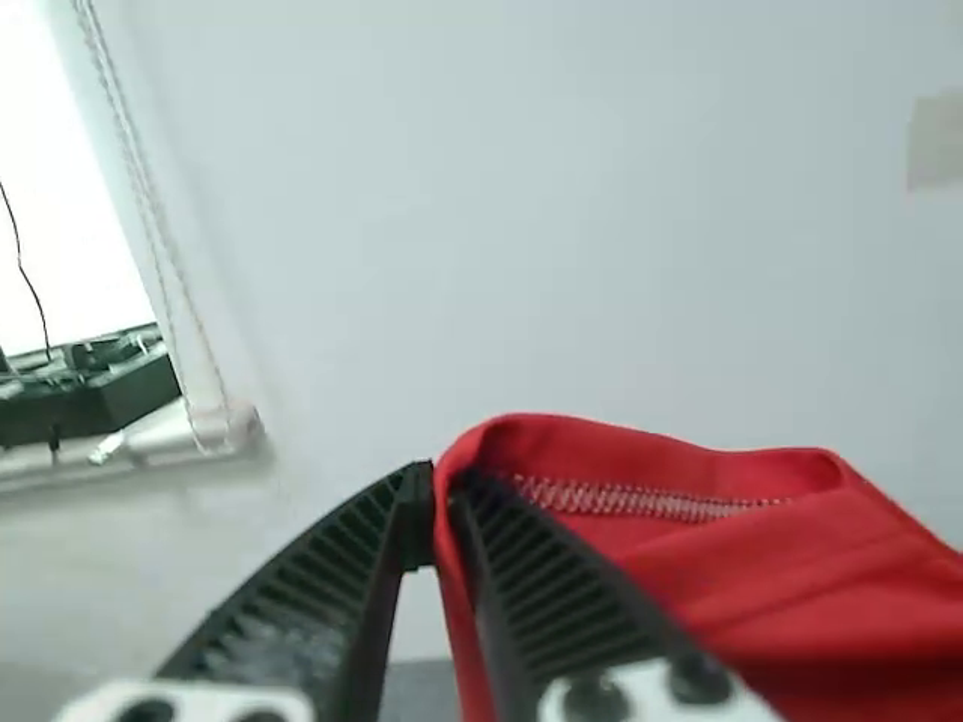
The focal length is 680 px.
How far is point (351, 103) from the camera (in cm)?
51.6
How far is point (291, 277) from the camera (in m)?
0.56
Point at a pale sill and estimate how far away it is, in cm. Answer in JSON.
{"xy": [134, 444], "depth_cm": 61.7}
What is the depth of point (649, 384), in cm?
54.3
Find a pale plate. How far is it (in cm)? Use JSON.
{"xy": [936, 137], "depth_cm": 45.5}
